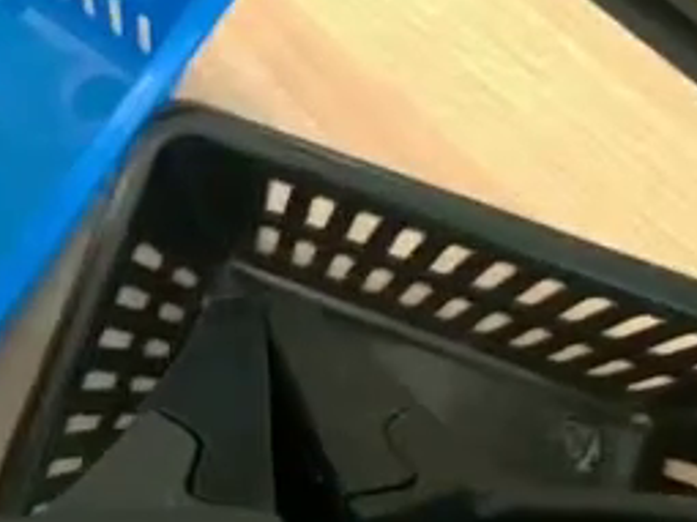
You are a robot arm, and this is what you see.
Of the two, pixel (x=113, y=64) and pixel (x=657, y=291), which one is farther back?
Pixel (x=113, y=64)
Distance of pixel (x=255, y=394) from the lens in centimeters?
8 cm
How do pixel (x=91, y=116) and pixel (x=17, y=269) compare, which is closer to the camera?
Pixel (x=17, y=269)
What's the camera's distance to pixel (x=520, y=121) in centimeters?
19 cm
